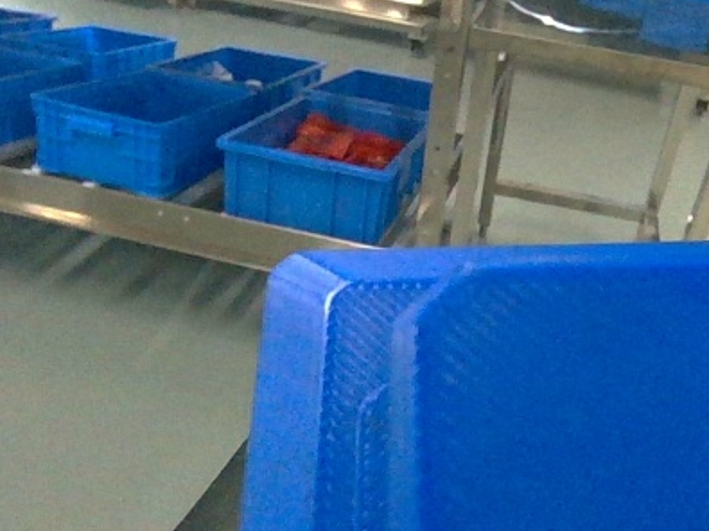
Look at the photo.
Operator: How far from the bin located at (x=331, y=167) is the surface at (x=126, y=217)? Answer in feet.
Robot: 1.5 feet
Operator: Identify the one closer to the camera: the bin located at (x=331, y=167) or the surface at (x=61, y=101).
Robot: The bin located at (x=331, y=167)
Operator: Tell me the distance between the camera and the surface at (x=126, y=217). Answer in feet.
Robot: 5.1 feet
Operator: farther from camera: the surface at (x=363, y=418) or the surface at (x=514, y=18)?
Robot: The surface at (x=514, y=18)
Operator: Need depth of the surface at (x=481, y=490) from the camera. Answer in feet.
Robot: 0.2 feet
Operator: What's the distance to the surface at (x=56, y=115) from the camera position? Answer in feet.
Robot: 5.1 feet
